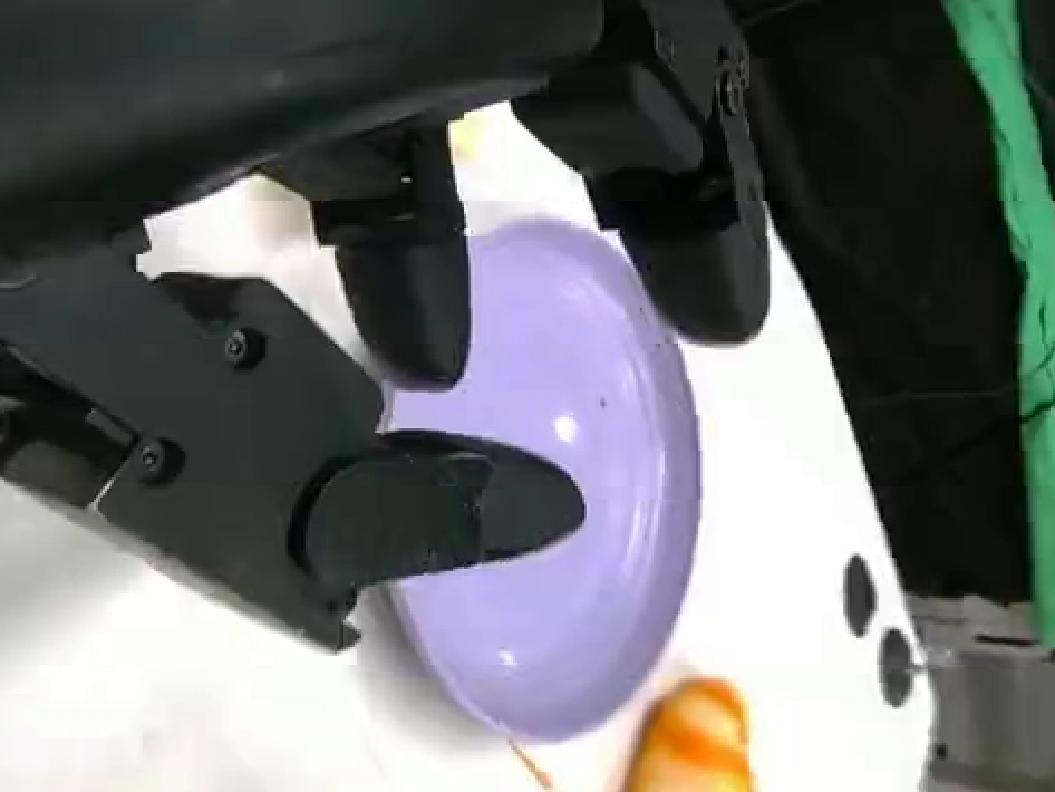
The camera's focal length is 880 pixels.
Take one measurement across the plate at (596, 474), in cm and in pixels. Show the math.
Real size ≈ 19.2 cm
Edges: (542, 215), (549, 741)
Size in pixels = √((549 − 542)² + (741 − 215)²) = 526 px
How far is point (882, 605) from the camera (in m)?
0.646
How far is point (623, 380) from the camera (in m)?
0.410
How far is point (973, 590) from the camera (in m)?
0.936
